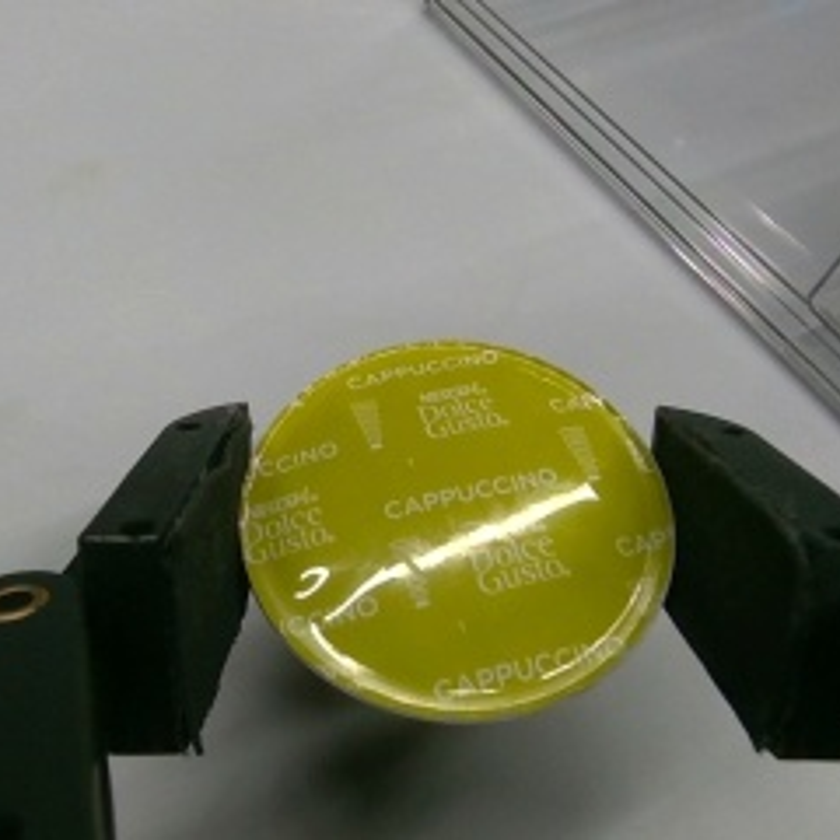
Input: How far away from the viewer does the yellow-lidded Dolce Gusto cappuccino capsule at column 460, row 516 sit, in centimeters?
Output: About 9.1 centimeters from the camera.
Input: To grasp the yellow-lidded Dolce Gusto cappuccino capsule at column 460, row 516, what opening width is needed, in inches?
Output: I'd say 2.0 inches.
